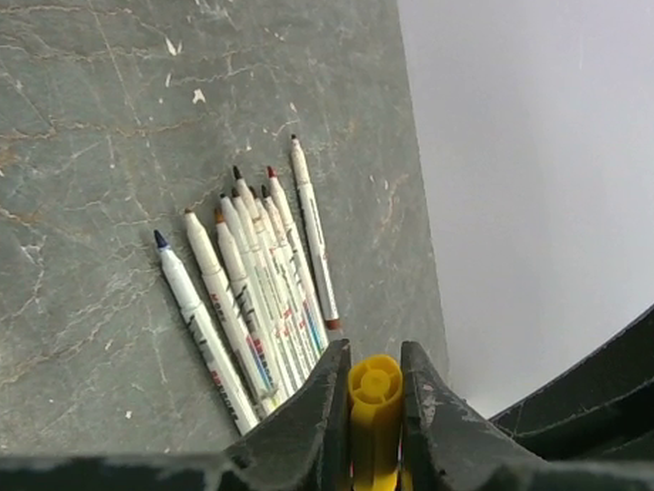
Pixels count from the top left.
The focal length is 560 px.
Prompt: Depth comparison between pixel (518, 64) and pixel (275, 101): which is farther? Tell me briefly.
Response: As for pixel (518, 64) and pixel (275, 101), the farther away is pixel (518, 64).

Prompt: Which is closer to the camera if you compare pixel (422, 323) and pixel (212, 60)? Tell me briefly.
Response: Of pixel (212, 60) and pixel (422, 323), the one nearer the lens is pixel (212, 60).

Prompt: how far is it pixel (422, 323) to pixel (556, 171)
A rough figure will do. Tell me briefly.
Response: Taking depth into account, pixel (422, 323) and pixel (556, 171) are 0.28m apart.

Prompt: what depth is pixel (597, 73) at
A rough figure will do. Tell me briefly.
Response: From the lens, pixel (597, 73) is about 0.68m away.

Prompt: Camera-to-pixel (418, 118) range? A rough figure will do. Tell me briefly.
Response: Pixel (418, 118) sits 0.77m from the camera.

